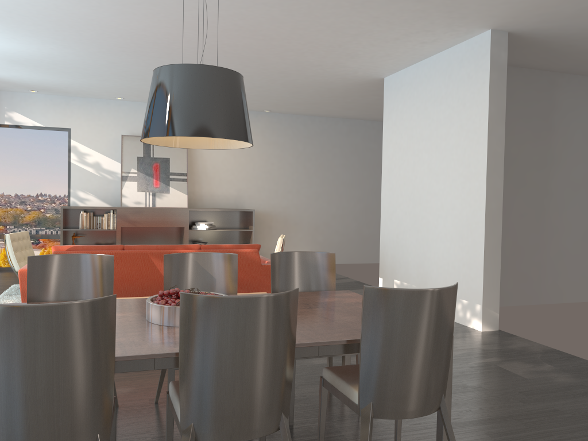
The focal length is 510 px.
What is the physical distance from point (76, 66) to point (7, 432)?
647 centimetres

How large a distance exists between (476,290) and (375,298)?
3.69 meters

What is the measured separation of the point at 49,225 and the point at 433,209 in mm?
6866

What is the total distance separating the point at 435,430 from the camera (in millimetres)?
2963

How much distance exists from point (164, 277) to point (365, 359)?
1.52 meters

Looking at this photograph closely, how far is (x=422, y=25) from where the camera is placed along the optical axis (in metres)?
5.20

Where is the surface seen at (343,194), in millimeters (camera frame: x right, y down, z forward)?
(1077, -470, 11040)

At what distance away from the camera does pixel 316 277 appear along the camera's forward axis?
360cm

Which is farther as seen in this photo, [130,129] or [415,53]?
[130,129]

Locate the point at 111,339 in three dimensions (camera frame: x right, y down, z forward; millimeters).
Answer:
(-658, 445, 1831)

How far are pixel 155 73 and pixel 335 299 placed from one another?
1687mm

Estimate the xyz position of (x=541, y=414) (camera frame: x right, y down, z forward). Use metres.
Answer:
(1.57, 1.26, 3.23)

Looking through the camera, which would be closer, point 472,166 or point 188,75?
point 188,75

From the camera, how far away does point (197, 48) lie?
6.15 metres

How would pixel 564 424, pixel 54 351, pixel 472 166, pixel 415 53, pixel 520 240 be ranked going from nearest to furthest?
pixel 54 351, pixel 564 424, pixel 472 166, pixel 415 53, pixel 520 240

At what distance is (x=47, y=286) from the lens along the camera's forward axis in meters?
3.04

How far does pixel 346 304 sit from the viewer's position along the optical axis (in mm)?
3029

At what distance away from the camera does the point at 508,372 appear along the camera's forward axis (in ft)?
13.2

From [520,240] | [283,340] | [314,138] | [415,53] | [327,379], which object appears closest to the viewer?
[283,340]

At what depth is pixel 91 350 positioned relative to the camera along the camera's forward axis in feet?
5.77

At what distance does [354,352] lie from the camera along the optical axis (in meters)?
2.29

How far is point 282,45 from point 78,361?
16.2 feet

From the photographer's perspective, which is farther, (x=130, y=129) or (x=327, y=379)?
(x=130, y=129)
